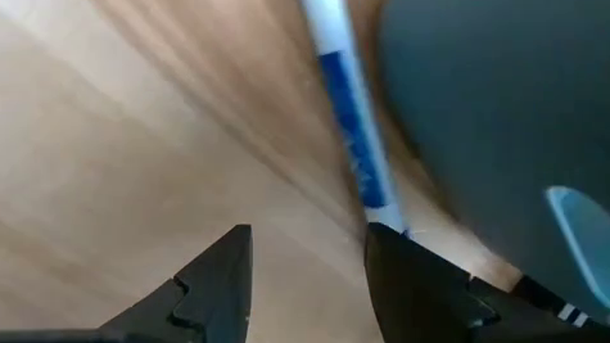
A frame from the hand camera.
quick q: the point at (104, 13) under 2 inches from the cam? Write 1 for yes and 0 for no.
0
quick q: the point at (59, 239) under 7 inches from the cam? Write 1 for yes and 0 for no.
1
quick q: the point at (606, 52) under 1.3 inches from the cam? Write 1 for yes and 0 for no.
0
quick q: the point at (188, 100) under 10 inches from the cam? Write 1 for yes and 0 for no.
1
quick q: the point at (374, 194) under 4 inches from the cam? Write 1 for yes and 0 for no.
0
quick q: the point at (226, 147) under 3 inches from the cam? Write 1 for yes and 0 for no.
0
